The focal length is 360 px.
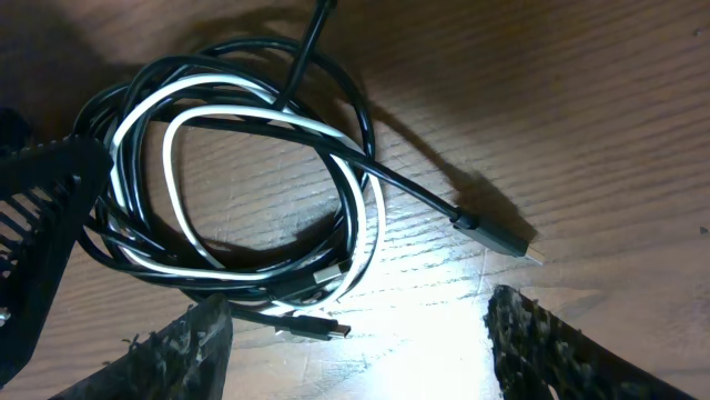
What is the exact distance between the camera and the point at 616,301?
0.16 metres

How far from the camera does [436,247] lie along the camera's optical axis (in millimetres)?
163

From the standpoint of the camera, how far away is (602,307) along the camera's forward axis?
16.3 cm

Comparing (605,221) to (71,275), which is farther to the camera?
(71,275)

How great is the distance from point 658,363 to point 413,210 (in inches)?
5.47

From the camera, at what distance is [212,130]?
0.16 metres

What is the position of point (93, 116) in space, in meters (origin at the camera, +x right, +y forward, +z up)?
(-0.111, 0.154, 0.035)

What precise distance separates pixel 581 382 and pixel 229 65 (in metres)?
0.14

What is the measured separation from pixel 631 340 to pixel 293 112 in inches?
7.28

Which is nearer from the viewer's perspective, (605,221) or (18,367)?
(18,367)

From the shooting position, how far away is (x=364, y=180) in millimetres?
152

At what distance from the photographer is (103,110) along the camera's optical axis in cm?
15.3

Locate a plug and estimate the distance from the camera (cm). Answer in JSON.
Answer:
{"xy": [500, 236], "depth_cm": 14.9}

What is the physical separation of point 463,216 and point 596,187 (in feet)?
0.19

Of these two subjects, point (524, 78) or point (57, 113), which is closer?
point (524, 78)

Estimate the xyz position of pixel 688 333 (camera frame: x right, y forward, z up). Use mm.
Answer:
(153, 162, -61)

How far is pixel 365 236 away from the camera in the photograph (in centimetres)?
15.4

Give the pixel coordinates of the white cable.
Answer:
[172,177]

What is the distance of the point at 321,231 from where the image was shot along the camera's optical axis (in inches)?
6.53
